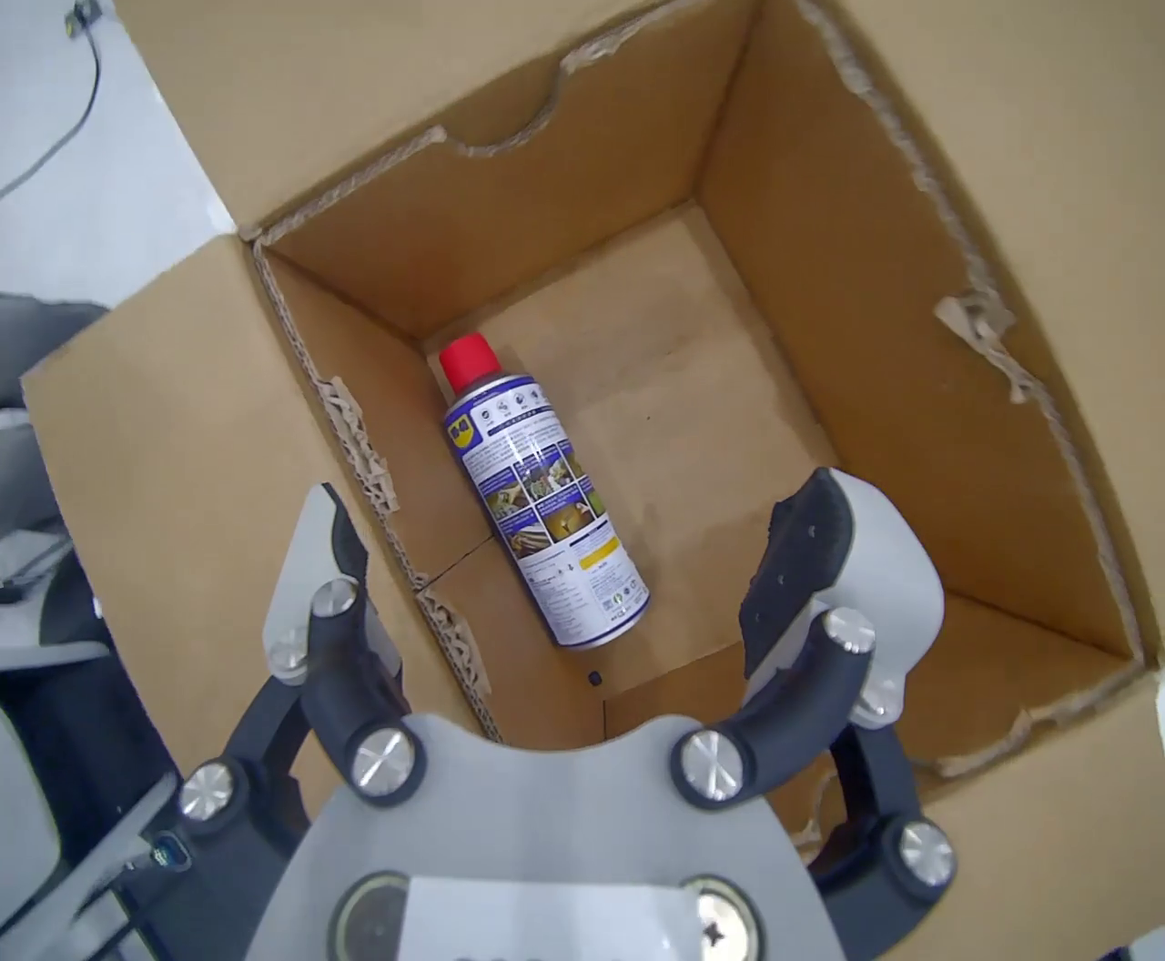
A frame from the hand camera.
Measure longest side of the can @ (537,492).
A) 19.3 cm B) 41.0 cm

A

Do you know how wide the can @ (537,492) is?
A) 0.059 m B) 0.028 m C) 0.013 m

A

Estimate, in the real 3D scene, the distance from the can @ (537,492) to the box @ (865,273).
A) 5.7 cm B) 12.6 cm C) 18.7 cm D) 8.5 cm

C

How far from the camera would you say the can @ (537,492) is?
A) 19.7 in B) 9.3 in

B

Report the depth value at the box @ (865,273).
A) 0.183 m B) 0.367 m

A

